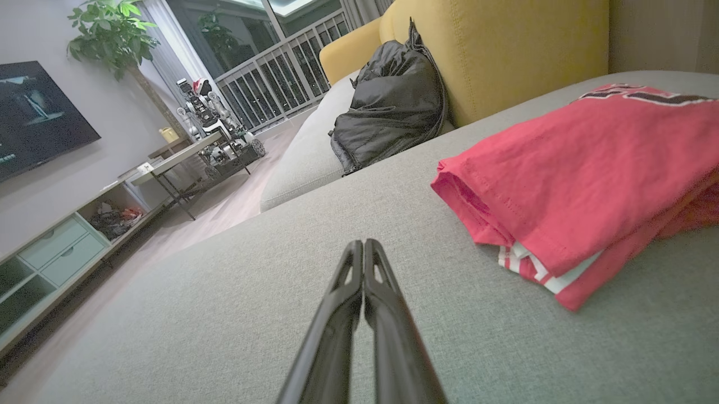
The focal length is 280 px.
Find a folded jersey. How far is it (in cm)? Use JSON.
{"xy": [590, 173], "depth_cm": 19.2}
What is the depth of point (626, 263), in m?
0.178
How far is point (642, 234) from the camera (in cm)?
17.4
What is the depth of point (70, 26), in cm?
278.1
